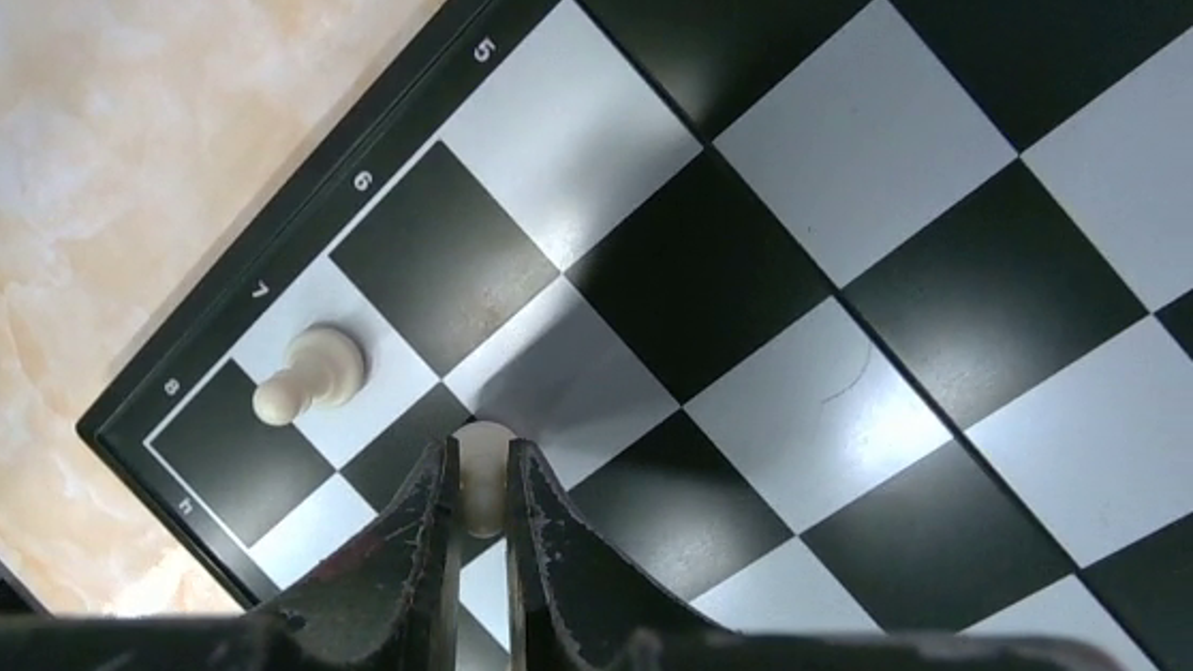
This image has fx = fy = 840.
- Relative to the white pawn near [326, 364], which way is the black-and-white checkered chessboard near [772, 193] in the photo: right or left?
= right
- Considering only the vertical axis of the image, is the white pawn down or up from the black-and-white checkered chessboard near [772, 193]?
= down
